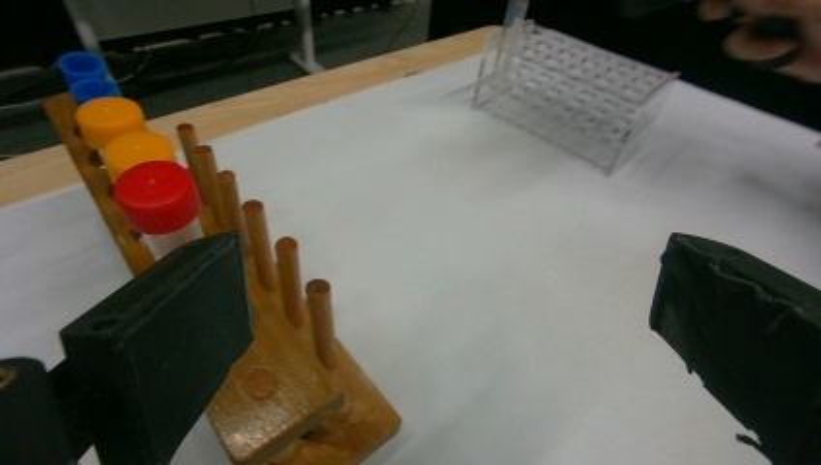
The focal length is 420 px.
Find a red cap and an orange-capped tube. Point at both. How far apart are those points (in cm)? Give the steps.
Red cap: pixel (155, 188), depth ≈ 12.0 cm
Orange-capped tube: pixel (109, 117), depth ≈ 15.3 cm
Gap in the image plane ≈ 4.8 cm
Depth gap = 15.3 - 12.0 = 3.3 cm
Distance = √(gap in the image plane² + depth gap²) = √(4.8² + 3.3²) = 5.8 cm
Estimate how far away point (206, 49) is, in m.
1.885
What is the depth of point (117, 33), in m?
1.370
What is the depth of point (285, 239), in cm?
18.8
